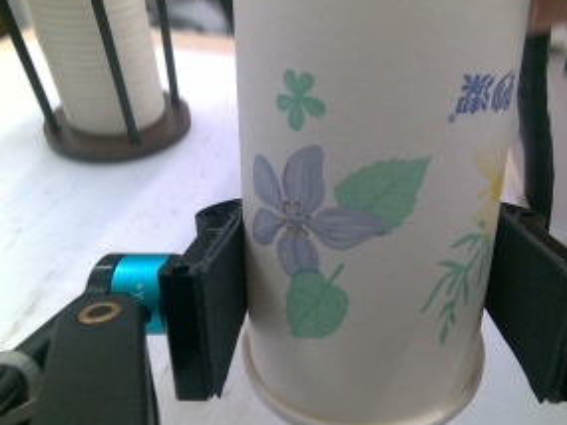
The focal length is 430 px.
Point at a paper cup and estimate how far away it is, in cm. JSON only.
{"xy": [380, 66], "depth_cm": 6.6}
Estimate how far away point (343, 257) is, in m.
0.079
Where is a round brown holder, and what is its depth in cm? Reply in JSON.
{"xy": [88, 147], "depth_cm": 30.5}
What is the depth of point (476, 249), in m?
0.085
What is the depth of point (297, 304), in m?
0.086
